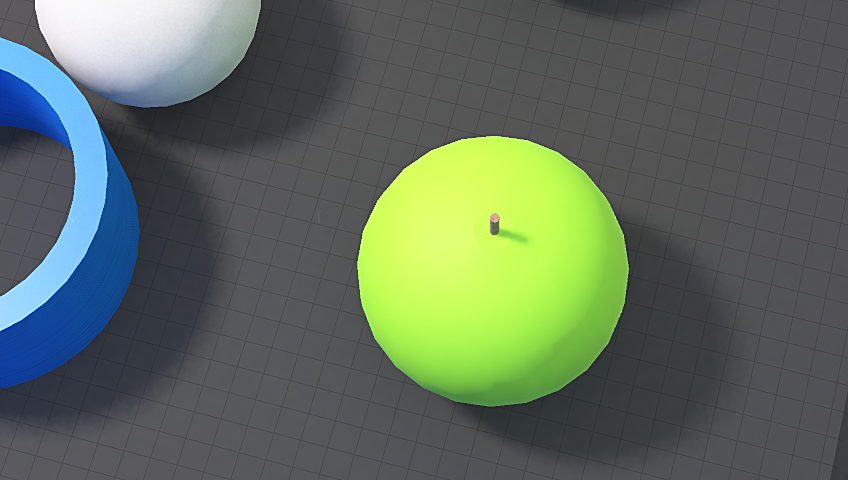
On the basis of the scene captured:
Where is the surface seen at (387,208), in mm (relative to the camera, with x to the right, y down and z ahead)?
(-10, -8, 454)

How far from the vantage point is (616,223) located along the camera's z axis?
0.458 metres

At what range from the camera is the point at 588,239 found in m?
0.443

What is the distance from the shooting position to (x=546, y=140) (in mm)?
519

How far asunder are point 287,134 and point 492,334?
0.390 ft

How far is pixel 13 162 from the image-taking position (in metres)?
0.521

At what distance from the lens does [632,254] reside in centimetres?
50.7

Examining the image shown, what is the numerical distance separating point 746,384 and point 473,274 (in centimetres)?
10.5

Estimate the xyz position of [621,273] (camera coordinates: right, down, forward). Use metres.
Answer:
(0.053, 0.009, 0.454)

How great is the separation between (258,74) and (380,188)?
5.4 cm

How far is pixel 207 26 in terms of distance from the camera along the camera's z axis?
1.569 ft

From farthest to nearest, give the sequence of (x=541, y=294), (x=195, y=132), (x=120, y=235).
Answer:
(x=195, y=132), (x=120, y=235), (x=541, y=294)

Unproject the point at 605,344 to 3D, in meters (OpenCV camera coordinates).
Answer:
(0.050, 0.029, 0.463)

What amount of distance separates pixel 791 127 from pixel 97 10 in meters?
0.212

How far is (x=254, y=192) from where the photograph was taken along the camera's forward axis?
0.516 m

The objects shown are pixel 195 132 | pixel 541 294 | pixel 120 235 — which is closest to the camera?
pixel 541 294

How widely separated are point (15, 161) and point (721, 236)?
0.713ft

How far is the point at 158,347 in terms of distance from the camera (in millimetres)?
501

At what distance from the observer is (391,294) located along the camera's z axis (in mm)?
445

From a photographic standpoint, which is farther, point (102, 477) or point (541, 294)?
point (102, 477)

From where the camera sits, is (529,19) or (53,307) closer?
(53,307)

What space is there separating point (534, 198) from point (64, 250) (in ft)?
0.424
